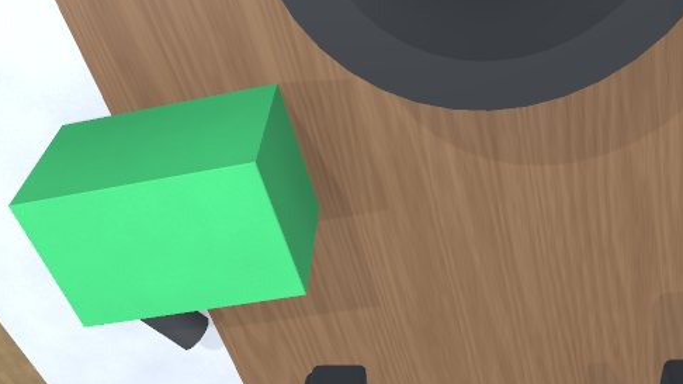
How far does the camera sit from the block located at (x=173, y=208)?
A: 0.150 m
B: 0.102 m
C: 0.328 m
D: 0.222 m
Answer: D
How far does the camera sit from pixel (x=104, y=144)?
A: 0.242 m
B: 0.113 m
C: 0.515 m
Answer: A
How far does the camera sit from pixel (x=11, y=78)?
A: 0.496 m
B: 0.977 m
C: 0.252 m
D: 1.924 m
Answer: C
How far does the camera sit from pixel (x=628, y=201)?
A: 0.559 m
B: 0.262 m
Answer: B
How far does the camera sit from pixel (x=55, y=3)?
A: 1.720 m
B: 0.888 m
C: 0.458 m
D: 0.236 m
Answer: D
